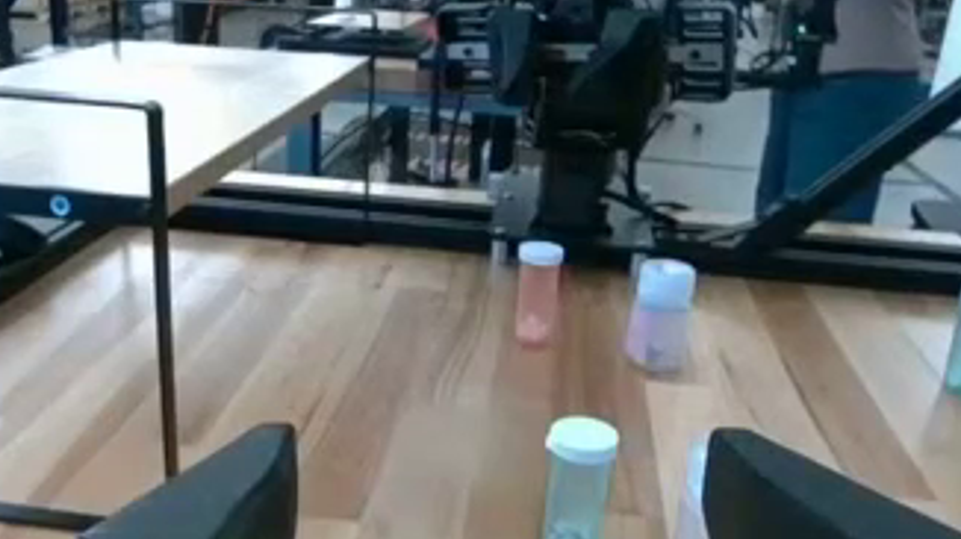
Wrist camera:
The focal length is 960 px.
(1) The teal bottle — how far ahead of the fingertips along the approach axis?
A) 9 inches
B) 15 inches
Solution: A)
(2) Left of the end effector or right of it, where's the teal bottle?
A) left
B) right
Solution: B)
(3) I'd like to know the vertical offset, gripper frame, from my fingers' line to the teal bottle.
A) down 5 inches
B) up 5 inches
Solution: A)
